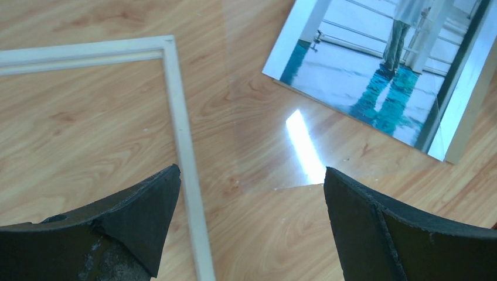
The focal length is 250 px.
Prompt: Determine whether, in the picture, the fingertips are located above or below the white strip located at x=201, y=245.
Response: The fingertips appear above the white strip located at x=201, y=245 in the picture.

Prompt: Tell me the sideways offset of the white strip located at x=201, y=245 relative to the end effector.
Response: Best guess: 0.06 meters left.

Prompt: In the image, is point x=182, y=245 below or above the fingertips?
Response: In the image, point x=182, y=245 is below the fingertips.

